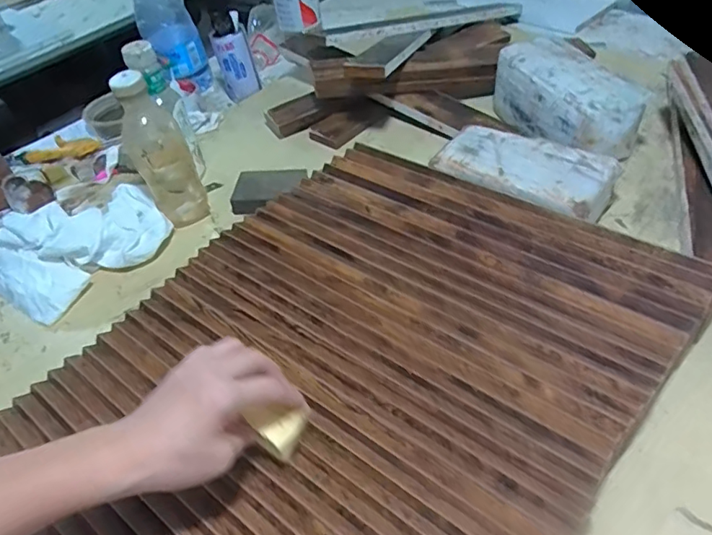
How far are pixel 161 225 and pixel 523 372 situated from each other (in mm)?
482

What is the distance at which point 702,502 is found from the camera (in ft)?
1.446

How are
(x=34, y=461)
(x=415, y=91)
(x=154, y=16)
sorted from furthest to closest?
(x=154, y=16) > (x=415, y=91) > (x=34, y=461)

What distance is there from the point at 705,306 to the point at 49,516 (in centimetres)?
56.2

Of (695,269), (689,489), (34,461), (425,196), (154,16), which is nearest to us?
(34,461)

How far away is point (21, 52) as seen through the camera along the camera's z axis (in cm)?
121.8

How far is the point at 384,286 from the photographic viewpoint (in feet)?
1.864

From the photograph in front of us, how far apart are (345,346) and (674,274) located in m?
0.332

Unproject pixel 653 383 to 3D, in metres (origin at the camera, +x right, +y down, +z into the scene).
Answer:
(0.247, 0.096, 0.458)

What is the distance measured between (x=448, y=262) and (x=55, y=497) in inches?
16.30

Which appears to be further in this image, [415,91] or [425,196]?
[415,91]

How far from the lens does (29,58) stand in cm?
125.2

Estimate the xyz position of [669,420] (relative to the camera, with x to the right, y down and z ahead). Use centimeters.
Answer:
(28.1, 13.8, 49.4)

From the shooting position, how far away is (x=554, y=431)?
438 mm

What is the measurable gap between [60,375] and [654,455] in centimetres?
55.7

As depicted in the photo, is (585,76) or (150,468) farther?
(585,76)

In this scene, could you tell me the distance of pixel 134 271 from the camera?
0.697m

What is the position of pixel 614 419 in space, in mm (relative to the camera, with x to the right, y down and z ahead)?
(207, 121, 438)

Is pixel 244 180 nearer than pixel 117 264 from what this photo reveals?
No

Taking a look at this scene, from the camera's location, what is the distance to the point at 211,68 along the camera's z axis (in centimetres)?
107.9

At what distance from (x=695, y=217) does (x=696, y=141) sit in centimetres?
11.1

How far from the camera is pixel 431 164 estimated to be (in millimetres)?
717

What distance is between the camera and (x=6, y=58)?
1201mm
